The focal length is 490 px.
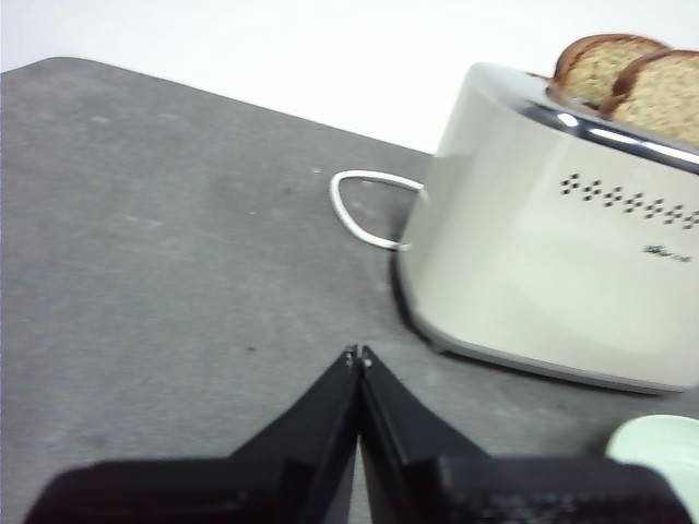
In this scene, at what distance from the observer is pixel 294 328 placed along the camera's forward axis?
1.129 feet

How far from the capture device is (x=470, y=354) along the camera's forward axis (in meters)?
0.356

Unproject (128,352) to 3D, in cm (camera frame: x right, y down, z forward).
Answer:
(-13.2, 5.1, 28.6)

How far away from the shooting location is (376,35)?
725mm

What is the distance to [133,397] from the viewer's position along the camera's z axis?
26.2cm

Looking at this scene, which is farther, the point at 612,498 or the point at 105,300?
the point at 105,300

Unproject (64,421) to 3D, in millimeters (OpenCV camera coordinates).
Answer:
(-142, 77, 241)

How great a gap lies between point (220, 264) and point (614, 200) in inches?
10.75

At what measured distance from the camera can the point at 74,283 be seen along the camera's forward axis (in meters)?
0.321

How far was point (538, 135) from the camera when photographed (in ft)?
0.897

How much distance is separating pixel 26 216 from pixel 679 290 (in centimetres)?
45.6

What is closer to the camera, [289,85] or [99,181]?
[99,181]

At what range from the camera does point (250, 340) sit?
0.323 meters

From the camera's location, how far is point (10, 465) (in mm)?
216

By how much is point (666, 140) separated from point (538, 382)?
18.6 centimetres

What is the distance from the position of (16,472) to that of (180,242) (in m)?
0.207

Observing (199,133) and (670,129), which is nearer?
(670,129)
